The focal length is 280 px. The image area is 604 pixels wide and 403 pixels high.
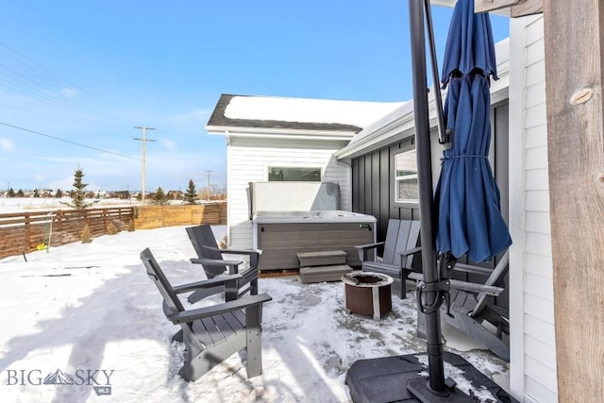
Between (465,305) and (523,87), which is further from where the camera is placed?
(465,305)

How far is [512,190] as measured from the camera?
5.66ft

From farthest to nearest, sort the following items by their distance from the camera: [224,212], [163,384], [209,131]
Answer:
[224,212], [209,131], [163,384]

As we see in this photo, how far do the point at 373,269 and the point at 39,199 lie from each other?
2564 centimetres

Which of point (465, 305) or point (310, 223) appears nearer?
point (465, 305)

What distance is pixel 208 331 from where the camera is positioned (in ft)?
6.66

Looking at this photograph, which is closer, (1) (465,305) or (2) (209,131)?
(1) (465,305)

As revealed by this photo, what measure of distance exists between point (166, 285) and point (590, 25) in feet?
7.01

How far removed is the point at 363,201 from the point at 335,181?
3.55 ft

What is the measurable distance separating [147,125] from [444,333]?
21318mm

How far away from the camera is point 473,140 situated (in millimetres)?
1465

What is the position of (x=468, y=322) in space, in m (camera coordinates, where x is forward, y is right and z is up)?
(2.18, 1.29, -0.94)

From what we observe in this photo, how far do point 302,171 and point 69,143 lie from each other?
59.1 feet

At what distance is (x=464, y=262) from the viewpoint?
327 centimetres

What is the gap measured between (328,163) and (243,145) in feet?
6.73

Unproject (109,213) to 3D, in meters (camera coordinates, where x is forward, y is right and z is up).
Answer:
(10.43, -7.17, -0.46)

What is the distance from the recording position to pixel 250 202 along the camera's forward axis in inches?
251

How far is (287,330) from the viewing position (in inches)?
104

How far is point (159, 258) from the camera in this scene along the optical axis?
5.78 meters

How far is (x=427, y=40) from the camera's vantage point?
144 centimetres

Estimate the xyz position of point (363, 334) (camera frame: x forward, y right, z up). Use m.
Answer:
(2.56, 0.56, -1.21)

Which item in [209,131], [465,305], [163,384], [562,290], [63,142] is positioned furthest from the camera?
[63,142]

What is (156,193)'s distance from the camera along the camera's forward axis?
618 inches
